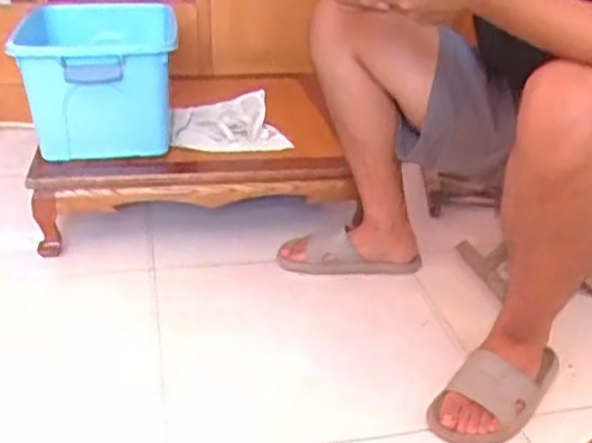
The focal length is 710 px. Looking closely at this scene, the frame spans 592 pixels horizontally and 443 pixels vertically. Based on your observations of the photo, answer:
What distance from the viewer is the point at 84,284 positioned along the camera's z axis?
138.6 centimetres

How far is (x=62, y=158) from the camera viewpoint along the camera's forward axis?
1.398 m

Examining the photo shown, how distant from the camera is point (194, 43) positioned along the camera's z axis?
227.3 cm

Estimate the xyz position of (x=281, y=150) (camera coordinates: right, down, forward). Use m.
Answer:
(-0.031, -0.153, 1.519)

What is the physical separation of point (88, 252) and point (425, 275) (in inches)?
26.42

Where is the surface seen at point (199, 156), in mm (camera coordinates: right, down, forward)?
(-203, -138, 1489)

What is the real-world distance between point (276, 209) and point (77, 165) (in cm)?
40.8

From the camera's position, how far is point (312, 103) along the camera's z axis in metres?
2.083

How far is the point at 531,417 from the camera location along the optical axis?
1.011 m

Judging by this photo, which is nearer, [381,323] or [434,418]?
[434,418]

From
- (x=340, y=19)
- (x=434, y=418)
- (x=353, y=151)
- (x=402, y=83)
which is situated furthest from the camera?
(x=353, y=151)

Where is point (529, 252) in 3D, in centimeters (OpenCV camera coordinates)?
(28.7, 3.8, 86.3)

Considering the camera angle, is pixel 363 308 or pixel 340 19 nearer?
pixel 340 19

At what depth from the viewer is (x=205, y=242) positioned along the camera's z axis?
4.781ft

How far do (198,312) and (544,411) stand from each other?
62.2 cm

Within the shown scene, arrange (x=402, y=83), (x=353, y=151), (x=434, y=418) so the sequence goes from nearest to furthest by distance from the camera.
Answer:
1. (x=434, y=418)
2. (x=402, y=83)
3. (x=353, y=151)

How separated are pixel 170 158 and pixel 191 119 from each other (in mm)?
115

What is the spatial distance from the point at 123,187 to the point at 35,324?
31.3cm

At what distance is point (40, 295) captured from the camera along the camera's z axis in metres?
1.386

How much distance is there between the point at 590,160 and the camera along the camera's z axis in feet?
2.507

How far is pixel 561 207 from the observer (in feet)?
2.656

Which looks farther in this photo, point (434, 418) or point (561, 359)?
point (561, 359)

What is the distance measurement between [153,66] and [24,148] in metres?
0.885
